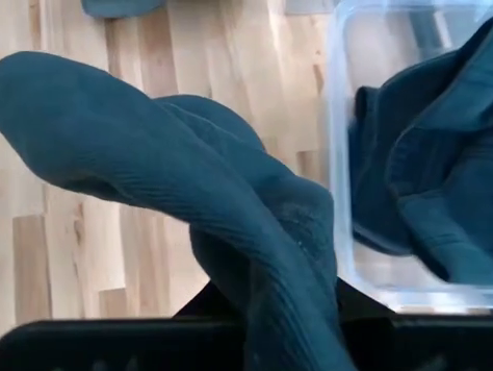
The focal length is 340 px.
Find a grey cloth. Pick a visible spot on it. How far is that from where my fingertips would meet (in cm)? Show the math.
Where the fingertips would meet: at (268, 245), depth ≈ 10.9 cm
Grey cloth: at (456, 141), depth ≈ 29.5 cm
Ahead = object depth - fingertip depth = 29.5 - 10.9 = 18.6 cm
Right of the fingertips ≈ 18.4 cm
Down from the fingertips ≈ -6.0 cm
Distance = sqrt(ahead^2 + right^2 + down^2) = sqrt(18.6^2 + 18.4^2 + (-6.0)^2) = 26.8 cm
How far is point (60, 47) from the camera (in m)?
0.454
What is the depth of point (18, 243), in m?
0.408
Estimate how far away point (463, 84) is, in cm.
24.2
